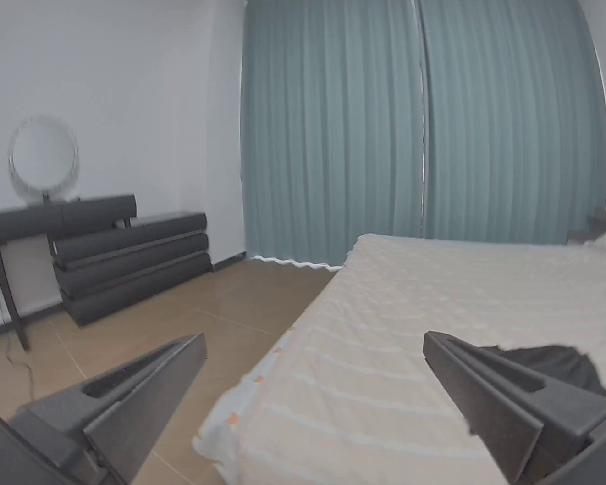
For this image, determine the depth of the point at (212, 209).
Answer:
2.02 meters.
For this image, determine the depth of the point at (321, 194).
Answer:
2.01 meters.
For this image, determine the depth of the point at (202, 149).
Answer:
1.83 meters.
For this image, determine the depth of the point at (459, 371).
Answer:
0.06 meters.
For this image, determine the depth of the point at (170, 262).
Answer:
1.71 meters.
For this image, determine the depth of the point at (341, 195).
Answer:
1.94 meters.
